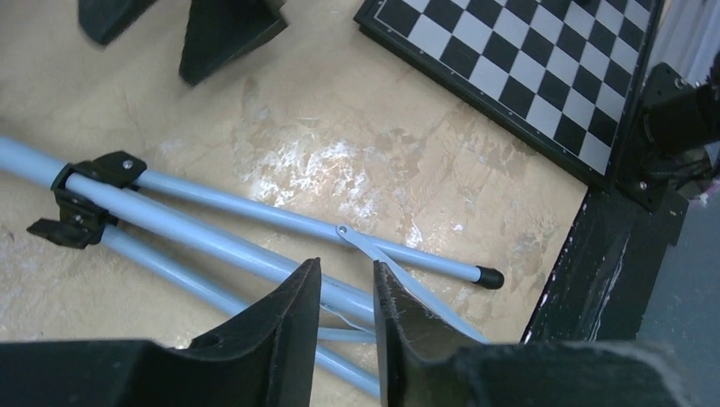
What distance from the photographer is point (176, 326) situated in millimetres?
260

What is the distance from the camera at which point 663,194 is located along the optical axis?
0.413 metres

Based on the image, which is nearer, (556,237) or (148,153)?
(148,153)

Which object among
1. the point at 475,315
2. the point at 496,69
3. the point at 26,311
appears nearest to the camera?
the point at 26,311

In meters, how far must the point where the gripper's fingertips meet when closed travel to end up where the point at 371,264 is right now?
0.165

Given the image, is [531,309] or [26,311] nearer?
[26,311]

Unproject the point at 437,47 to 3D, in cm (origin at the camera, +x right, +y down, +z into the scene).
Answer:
(6.9, -15.4, 34.9)

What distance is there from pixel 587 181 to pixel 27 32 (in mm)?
512

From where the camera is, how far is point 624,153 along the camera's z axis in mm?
406

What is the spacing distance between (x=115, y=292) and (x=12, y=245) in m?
0.071

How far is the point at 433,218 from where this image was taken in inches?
13.27

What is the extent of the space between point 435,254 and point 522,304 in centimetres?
10.2

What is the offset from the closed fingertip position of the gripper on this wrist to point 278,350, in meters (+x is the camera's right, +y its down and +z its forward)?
(-0.009, 0.004, -0.076)

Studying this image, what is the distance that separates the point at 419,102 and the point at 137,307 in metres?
0.293

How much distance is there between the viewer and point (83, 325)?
24.4 centimetres

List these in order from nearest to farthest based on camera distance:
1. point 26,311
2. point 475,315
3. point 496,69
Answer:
point 26,311, point 475,315, point 496,69

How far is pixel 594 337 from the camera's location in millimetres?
354

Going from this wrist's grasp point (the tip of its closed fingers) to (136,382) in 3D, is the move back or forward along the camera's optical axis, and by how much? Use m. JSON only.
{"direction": "back", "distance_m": 0.116}

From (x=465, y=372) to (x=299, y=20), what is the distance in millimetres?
362

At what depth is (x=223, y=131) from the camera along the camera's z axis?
0.972 feet

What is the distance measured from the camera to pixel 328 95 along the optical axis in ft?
1.080

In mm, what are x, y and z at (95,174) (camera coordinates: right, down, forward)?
(-165, -20, 221)

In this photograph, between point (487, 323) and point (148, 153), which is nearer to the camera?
point (148, 153)

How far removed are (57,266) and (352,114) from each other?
0.250m

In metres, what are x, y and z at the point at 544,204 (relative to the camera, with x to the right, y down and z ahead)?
(0.186, -0.002, 0.377)

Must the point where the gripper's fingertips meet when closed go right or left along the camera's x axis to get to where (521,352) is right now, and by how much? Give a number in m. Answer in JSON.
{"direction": "right", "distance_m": 0.022}

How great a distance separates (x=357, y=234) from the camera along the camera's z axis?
0.287 meters
